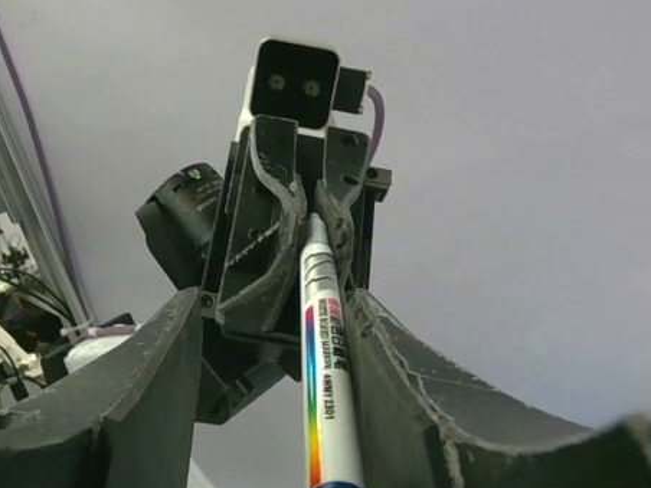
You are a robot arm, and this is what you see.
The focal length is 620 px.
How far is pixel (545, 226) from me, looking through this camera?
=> Approximately 74.3 cm.
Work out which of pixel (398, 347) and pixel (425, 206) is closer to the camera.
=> Pixel (398, 347).
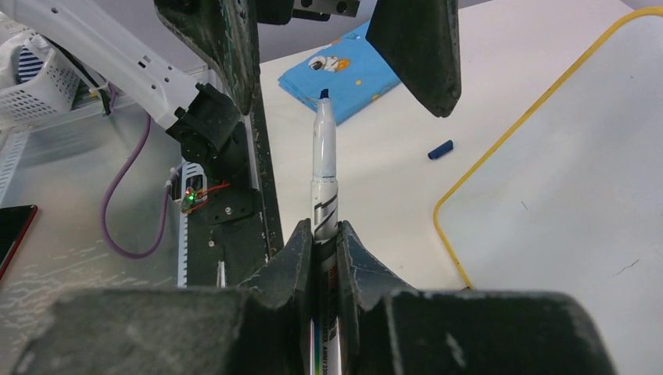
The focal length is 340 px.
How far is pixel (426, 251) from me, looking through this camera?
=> Approximately 42.8 cm.
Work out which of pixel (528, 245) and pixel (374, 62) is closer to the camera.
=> Pixel (528, 245).
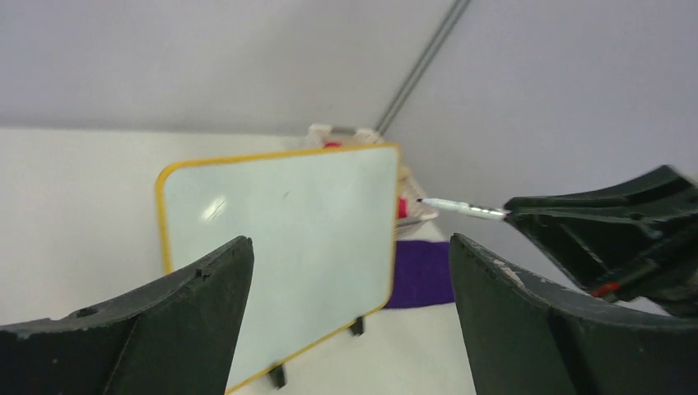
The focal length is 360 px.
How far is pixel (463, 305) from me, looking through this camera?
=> Approximately 12.7 cm.
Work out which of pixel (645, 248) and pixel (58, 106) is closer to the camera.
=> Pixel (645, 248).
